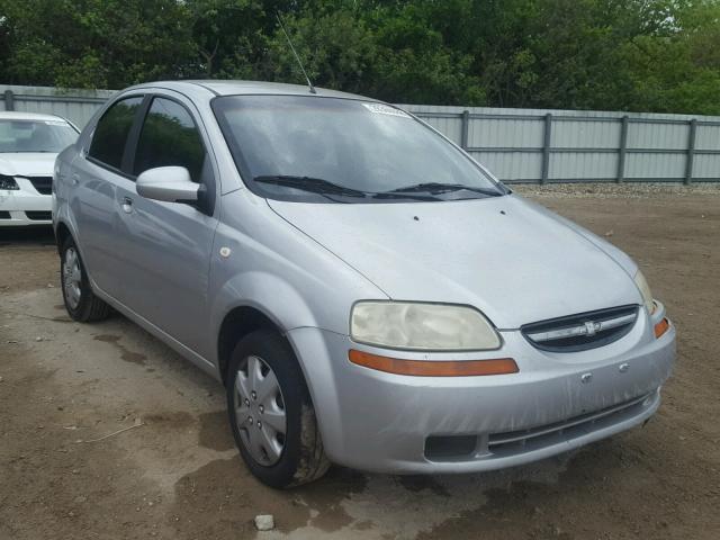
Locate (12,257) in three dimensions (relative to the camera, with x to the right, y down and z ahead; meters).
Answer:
(-3.73, -0.14, 7.79)

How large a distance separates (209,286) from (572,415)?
1610 mm

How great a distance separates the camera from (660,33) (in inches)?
1443

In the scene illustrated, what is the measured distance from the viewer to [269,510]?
112 inches

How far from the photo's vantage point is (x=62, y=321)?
5344 millimetres

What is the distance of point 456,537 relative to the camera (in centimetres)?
271

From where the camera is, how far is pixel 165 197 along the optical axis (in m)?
3.25

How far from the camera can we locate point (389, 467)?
2549mm

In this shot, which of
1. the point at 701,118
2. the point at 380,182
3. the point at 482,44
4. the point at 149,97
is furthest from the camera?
the point at 482,44

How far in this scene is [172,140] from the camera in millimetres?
3830

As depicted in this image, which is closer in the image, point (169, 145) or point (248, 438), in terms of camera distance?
point (248, 438)

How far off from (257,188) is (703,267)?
6539 mm

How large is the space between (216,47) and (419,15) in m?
7.28

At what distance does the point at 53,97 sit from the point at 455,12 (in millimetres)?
15498

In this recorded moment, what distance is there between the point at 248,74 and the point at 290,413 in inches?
794

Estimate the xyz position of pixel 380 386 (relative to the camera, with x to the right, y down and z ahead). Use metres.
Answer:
(0.07, 0.39, 2.44)

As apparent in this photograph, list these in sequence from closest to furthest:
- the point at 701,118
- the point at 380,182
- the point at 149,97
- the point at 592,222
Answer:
1. the point at 380,182
2. the point at 149,97
3. the point at 592,222
4. the point at 701,118

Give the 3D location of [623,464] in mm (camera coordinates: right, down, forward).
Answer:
(1207, 888, 3322)

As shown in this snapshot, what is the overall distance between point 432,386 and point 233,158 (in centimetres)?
152

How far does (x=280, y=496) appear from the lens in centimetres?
294

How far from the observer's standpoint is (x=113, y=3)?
62.0 ft

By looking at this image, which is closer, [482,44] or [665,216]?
[665,216]

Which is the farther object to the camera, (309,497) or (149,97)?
(149,97)
